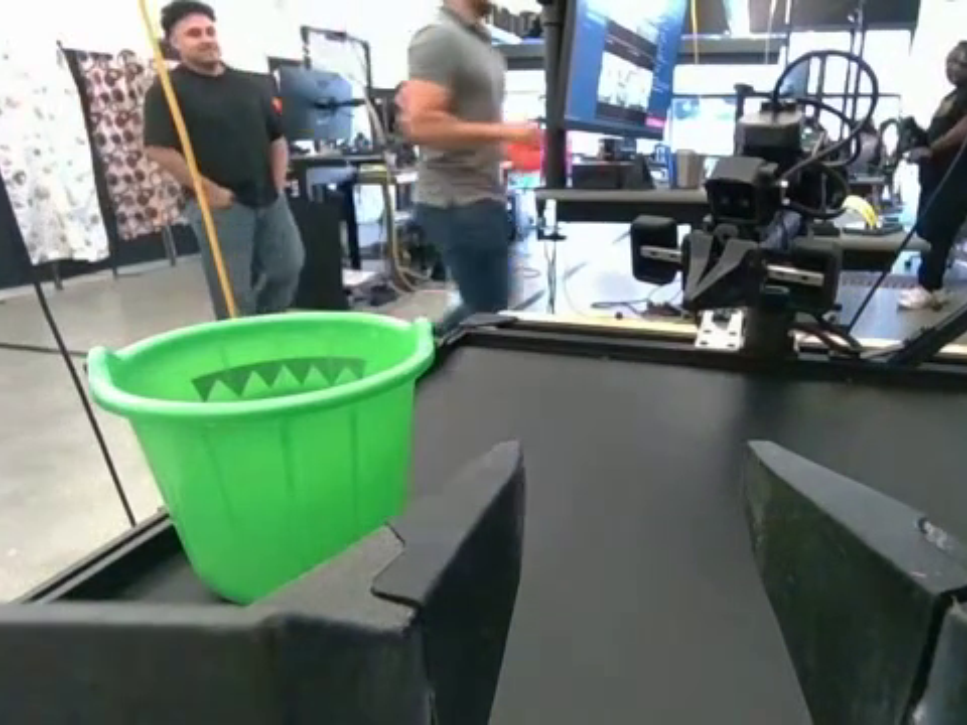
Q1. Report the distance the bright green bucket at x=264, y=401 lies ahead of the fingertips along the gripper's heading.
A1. Along where the gripper points, the separation between its tips and the bright green bucket at x=264, y=401 is 171 millimetres.

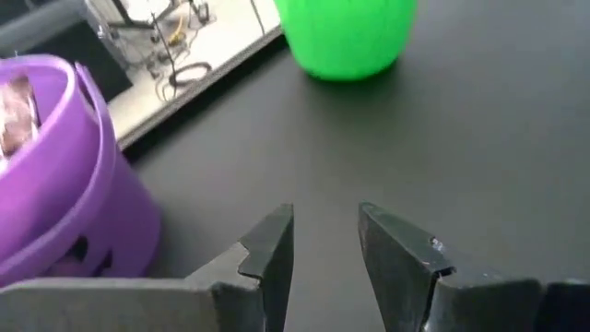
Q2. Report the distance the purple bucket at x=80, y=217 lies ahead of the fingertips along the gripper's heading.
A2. Along where the gripper points, the separation between its tips and the purple bucket at x=80, y=217 is 29 millimetres.

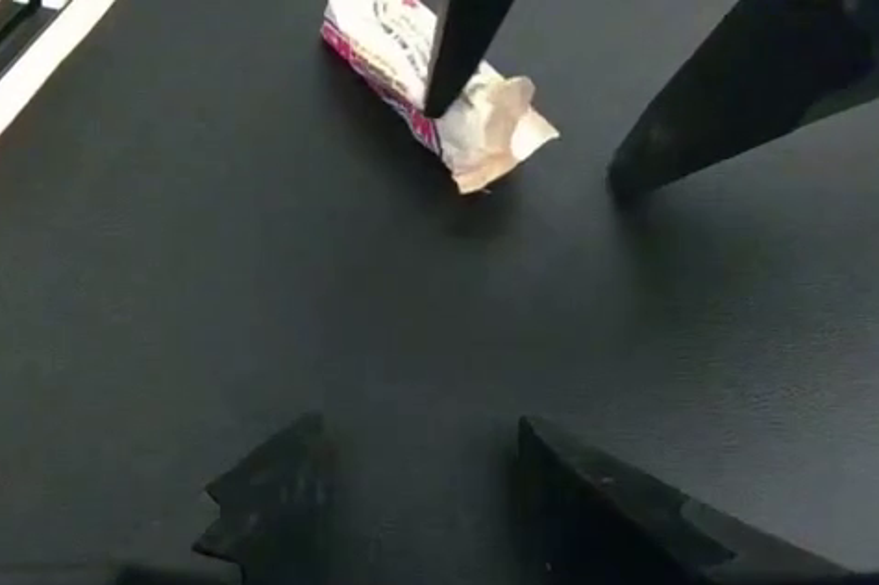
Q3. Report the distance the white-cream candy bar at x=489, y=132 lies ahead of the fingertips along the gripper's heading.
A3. Along where the gripper points, the separation between its tips and the white-cream candy bar at x=489, y=132 is 39 millimetres.

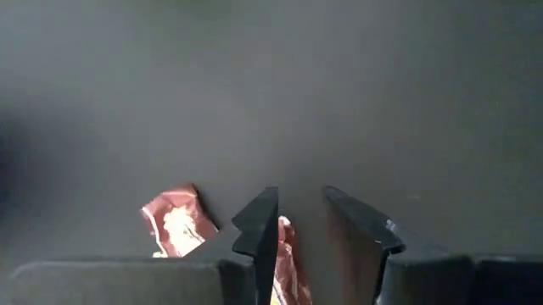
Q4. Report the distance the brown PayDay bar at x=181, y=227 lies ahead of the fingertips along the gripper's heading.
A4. Along where the gripper points, the separation between its tips and the brown PayDay bar at x=181, y=227 is 44 millimetres.

